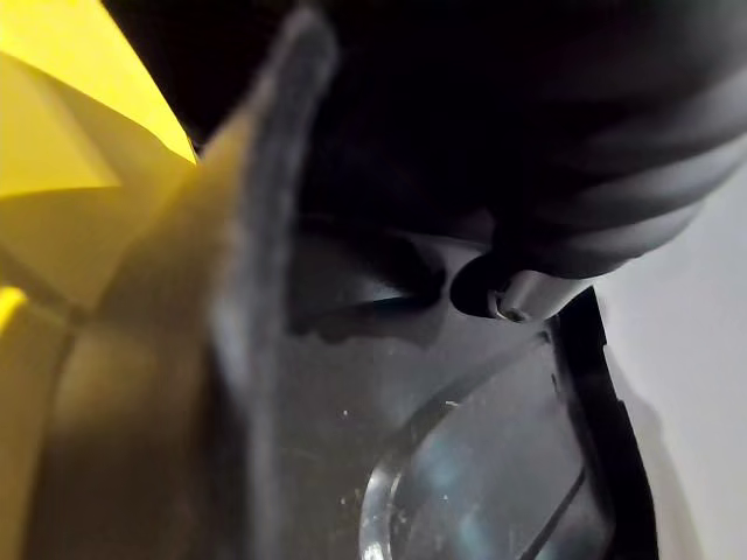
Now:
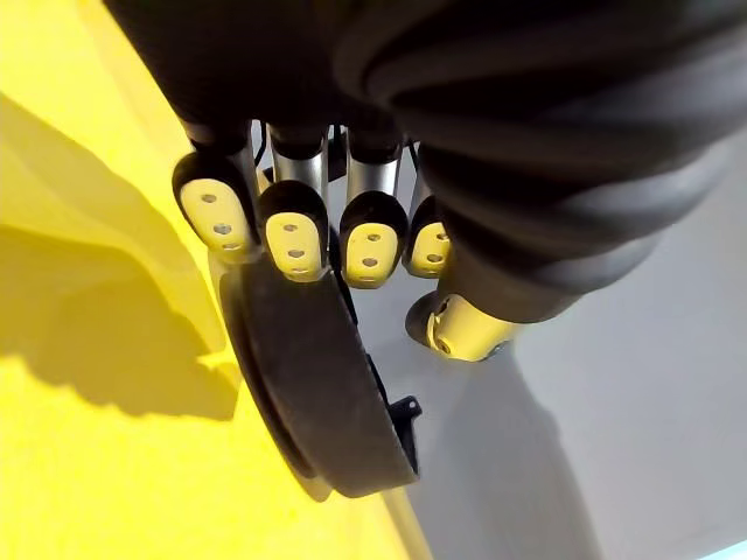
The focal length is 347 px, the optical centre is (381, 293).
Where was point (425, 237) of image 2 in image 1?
moved
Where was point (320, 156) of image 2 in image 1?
moved
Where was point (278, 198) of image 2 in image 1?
moved
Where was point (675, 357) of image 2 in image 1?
out of view
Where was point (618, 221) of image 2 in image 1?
on the gripper
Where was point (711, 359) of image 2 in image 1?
out of view
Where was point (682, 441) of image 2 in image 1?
out of view
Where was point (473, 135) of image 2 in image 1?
on the gripper
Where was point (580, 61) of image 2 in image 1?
on the gripper
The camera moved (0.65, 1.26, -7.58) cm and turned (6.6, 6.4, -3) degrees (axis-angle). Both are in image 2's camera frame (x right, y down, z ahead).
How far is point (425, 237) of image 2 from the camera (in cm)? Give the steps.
In image 1: it moved, so can't triangulate
Estimated depth ≈ 9.7 cm
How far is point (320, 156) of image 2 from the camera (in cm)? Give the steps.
In image 1: it moved, so can't triangulate
Estimated depth ≈ 10.9 cm
